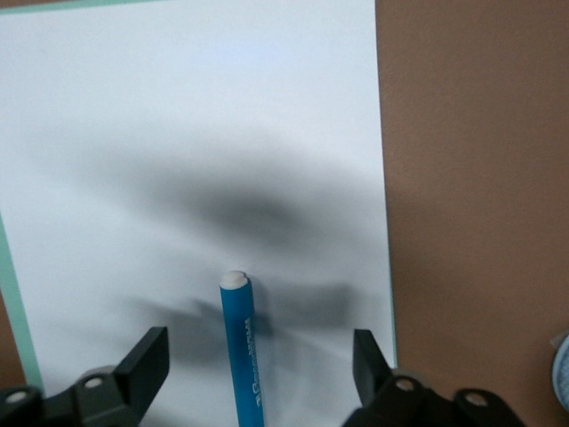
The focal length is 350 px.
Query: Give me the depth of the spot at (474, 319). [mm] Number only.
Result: 205
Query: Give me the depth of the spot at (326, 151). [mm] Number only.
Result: 184
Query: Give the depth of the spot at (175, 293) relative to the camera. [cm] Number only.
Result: 19.6
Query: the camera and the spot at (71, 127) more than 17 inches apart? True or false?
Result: false
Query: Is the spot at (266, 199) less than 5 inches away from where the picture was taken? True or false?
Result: false
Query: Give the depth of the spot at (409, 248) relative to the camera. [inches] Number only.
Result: 7.7
